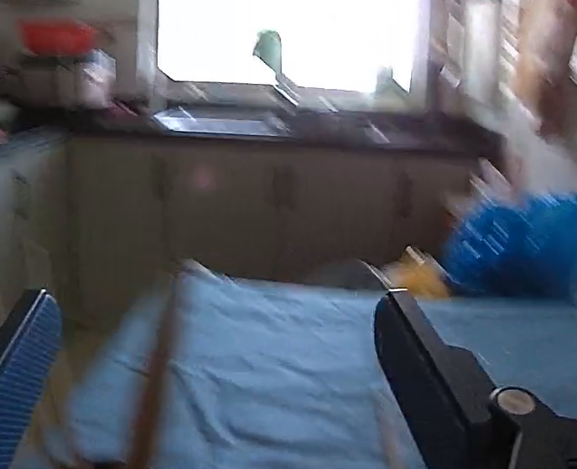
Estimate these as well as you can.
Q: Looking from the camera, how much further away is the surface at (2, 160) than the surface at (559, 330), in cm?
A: 57
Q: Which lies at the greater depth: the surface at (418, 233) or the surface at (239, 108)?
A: surface at (239, 108)
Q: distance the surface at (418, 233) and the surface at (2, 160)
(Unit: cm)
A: 126
